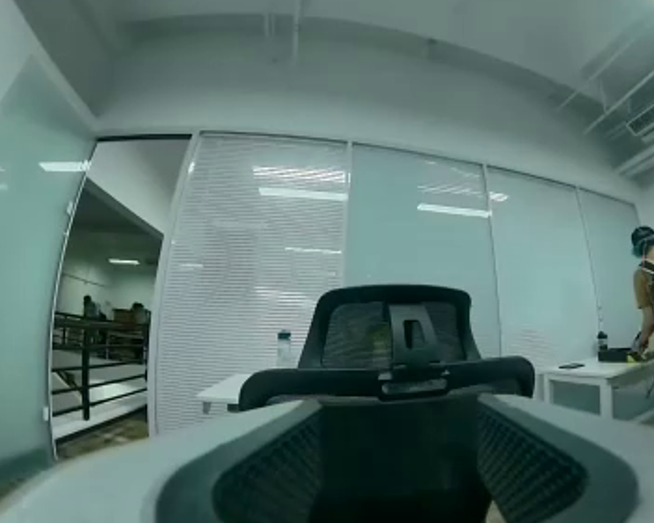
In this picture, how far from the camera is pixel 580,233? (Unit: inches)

72.0 in from the camera.

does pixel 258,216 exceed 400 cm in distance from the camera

no

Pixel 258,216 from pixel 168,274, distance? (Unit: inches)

My estimate is 26.0 in.

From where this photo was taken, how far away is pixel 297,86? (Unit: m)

I'd say 2.052 m.

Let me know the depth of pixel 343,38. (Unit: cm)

219.7 cm or so.

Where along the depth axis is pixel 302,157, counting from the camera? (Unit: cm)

It's 191.4 cm away.

